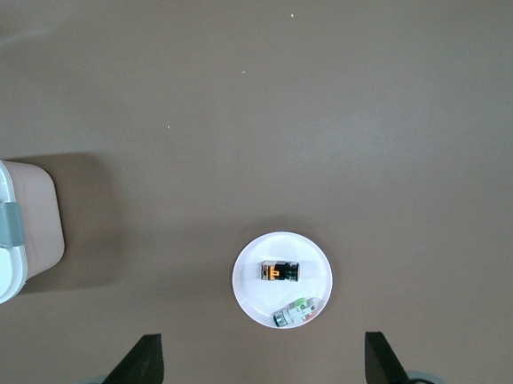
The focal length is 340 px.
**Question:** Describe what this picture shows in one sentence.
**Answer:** A round white plate holding two small cylindrical objects, one black and orange and one white and green, sits on a plain grey-brown surface, with a pale container with a blue-grey latch at the left edge and dark gripper fingers at the bottom.

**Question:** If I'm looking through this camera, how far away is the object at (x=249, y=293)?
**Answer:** Somewhere near 64.8 centimeters.

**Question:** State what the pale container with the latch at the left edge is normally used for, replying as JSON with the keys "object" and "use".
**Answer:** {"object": "pale container with a latch", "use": "storing things"}

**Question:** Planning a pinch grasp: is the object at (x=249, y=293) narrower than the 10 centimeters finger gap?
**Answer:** no

